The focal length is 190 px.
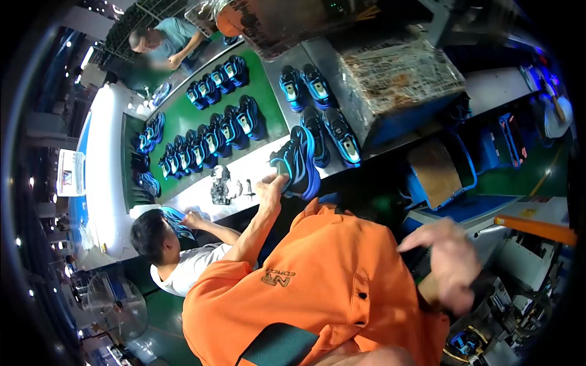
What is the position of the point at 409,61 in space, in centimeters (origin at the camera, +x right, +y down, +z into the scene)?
(27.8, -30.0, 31.1)

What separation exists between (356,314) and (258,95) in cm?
100.8

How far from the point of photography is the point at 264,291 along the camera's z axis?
0.202 metres

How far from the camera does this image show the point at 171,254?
0.649 metres

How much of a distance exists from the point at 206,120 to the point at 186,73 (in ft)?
2.054

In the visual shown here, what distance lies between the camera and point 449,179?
80.2cm

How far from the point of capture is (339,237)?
1.134 feet

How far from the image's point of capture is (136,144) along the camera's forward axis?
1086 millimetres

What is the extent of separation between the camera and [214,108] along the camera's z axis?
979 mm

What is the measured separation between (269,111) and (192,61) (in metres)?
0.938

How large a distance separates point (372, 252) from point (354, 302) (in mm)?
141

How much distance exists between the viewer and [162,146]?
1154mm

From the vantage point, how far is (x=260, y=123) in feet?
2.884

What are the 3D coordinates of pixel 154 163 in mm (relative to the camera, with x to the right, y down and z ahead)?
(-1102, -181, 1169)

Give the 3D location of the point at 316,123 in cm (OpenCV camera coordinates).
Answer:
(8.7, -24.4, 70.5)

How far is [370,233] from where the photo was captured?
1.213 feet
